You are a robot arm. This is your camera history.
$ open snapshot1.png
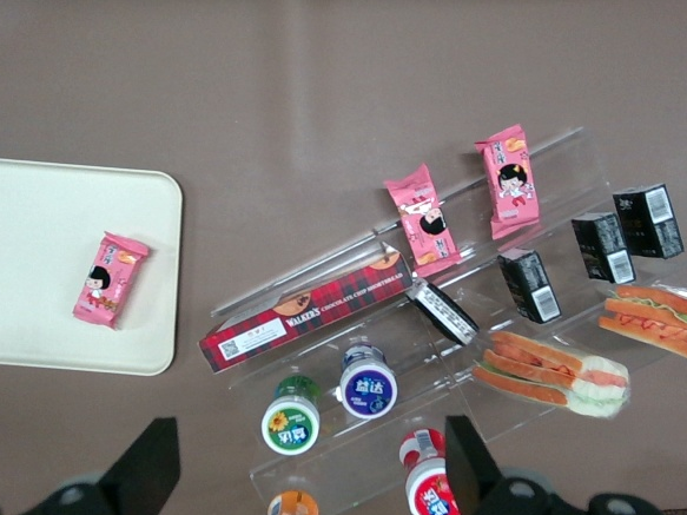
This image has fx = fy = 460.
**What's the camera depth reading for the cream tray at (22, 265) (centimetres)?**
About 59.0cm

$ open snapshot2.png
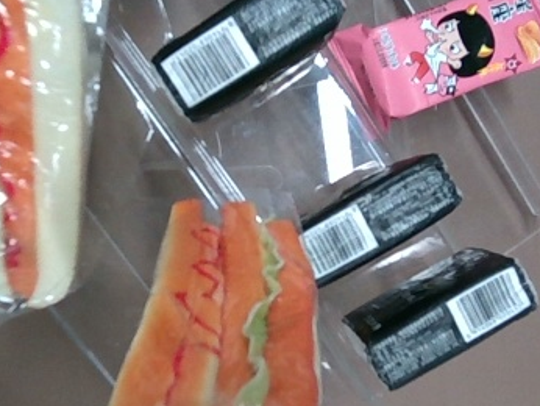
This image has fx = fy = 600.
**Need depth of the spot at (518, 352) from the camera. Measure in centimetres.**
About 39.3cm

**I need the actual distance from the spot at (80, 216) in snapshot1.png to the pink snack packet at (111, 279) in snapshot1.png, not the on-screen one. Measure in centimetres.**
About 10.2cm

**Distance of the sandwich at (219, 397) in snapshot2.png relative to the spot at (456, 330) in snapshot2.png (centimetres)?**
About 14.0cm

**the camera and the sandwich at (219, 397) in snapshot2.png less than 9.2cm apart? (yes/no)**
No

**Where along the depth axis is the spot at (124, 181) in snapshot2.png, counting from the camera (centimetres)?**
About 36.7cm

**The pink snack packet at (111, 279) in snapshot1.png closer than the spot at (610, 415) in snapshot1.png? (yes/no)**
No

